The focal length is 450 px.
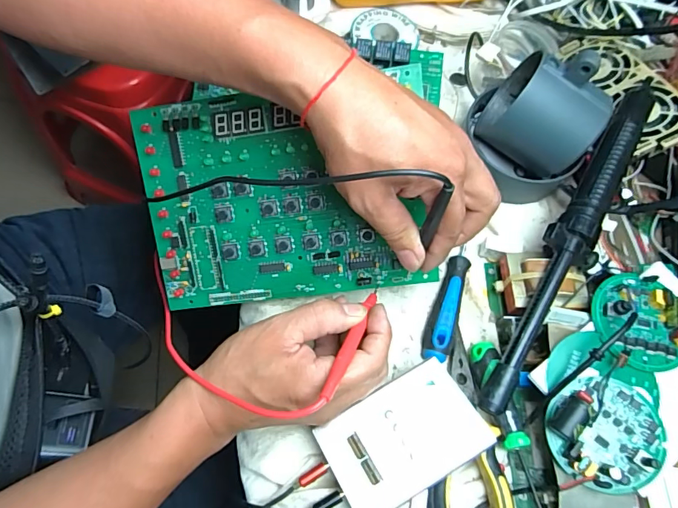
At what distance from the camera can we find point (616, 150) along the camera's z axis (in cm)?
37.8

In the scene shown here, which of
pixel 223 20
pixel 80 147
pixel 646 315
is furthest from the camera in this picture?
pixel 80 147

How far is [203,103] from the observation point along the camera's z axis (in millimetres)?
331

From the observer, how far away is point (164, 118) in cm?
33.4

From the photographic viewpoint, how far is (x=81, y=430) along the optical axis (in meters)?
0.34

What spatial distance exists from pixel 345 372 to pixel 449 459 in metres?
0.09

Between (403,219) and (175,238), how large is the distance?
0.18 meters

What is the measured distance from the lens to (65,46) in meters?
0.26

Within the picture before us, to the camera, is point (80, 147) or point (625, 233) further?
point (80, 147)

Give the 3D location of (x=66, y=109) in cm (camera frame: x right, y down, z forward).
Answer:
(-45.7, -24.3, 72.8)

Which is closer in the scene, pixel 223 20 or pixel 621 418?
pixel 223 20

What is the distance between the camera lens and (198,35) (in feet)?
0.80

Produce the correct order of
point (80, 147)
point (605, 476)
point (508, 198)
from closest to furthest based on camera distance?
point (605, 476) < point (508, 198) < point (80, 147)

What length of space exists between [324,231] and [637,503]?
0.897 ft

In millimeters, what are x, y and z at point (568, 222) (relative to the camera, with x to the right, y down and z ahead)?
(174, -24, 355)

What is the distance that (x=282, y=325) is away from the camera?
0.30 m

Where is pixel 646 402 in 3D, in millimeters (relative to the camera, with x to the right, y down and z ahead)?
(205, 100, 317)

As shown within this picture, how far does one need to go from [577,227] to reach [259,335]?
24.9 centimetres

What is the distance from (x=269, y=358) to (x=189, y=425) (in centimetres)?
7.0

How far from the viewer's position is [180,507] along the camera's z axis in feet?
1.41

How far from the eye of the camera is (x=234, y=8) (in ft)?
0.78

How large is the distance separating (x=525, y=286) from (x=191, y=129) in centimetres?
28.7
